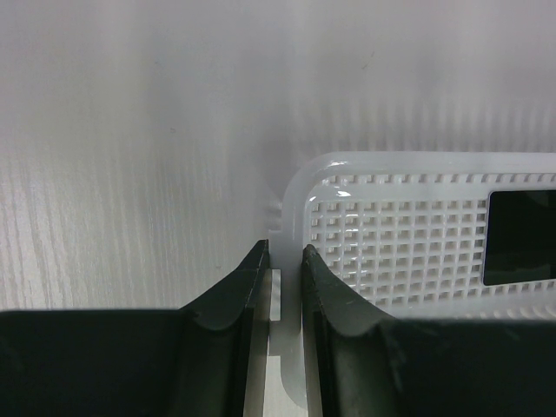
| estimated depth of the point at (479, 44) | 6.6 inches |
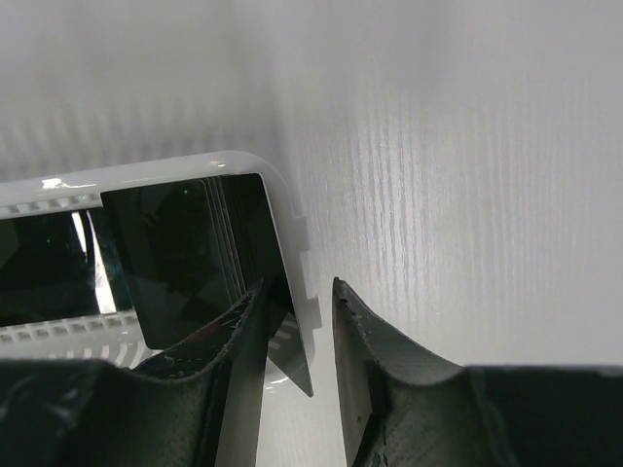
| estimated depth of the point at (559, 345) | 8.5 inches |
